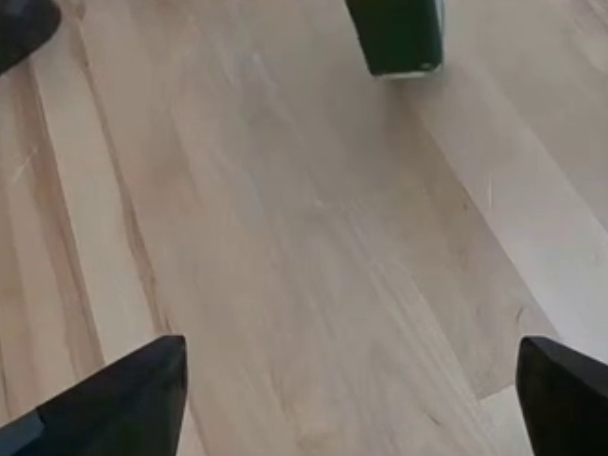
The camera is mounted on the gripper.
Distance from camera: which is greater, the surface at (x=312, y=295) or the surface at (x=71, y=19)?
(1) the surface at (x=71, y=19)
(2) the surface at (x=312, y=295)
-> 1
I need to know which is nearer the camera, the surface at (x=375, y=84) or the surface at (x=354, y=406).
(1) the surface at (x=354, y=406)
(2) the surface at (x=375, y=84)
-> 1
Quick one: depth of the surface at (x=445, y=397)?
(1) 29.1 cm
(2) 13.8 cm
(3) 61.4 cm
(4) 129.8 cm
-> 1
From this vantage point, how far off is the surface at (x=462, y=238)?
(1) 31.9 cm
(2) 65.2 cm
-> 1
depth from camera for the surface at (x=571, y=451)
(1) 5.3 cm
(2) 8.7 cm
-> 2
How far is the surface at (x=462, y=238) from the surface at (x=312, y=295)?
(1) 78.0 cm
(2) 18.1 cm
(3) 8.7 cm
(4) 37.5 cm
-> 3
